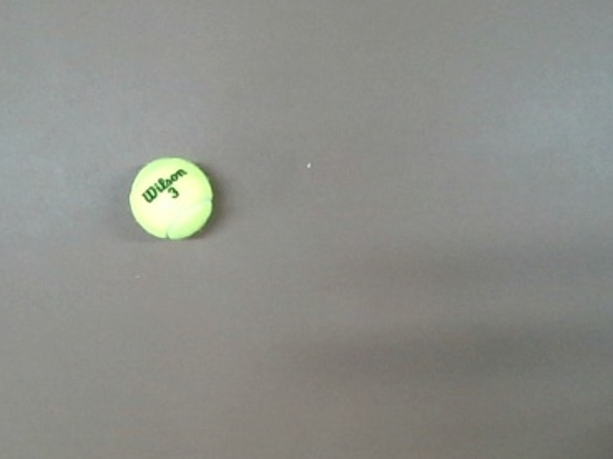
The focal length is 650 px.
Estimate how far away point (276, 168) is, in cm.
57.8
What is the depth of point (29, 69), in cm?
57.0
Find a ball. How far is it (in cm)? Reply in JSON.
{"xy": [171, 197], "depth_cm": 52.0}
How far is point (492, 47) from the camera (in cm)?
56.6
